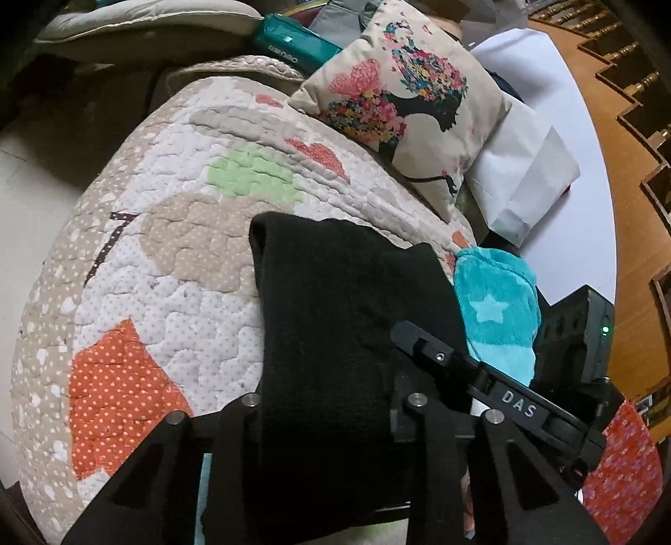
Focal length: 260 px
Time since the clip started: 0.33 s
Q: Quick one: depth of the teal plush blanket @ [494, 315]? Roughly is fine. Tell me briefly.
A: 34 cm, roughly.
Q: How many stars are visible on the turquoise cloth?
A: One star
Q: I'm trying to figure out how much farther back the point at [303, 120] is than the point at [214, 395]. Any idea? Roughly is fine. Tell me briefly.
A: 20 cm, approximately.
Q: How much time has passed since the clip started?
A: 0.33 s has passed since the clip started.
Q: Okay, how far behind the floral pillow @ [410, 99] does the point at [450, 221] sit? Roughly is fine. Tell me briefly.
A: Just about 16 cm.
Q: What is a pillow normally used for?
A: It is normally used to support the head or body while resting.
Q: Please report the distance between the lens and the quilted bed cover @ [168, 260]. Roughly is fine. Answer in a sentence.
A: The quilted bed cover @ [168, 260] sits about 15 cm away.
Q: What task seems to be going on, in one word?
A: Folding
